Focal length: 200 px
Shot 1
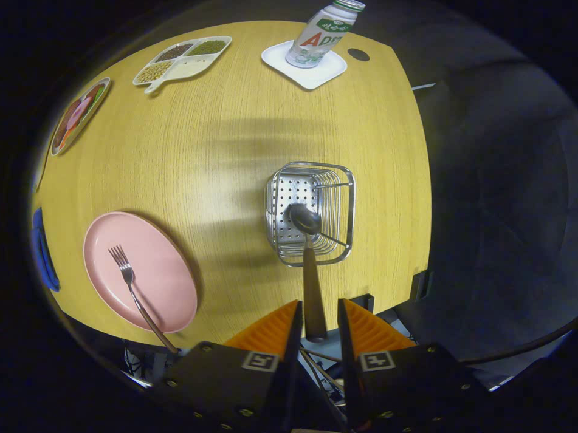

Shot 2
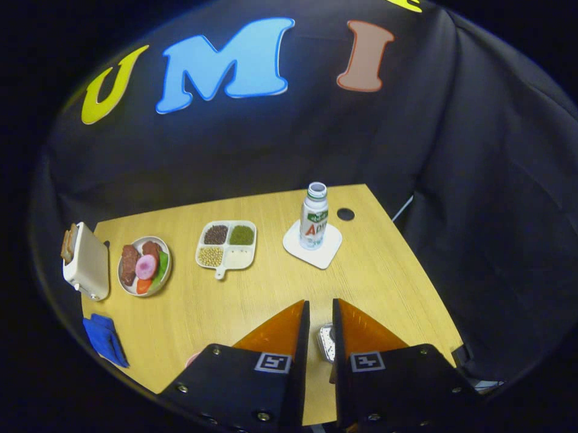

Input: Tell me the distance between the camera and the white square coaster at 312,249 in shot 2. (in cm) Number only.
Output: 51.4
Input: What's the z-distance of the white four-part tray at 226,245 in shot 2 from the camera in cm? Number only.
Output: 51.4
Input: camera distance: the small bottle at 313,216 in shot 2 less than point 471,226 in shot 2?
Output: yes
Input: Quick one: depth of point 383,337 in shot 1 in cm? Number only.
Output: 7.5
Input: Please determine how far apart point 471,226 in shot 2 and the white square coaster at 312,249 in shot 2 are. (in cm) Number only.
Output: 60.5
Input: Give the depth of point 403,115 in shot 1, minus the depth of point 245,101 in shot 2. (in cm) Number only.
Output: -9.3
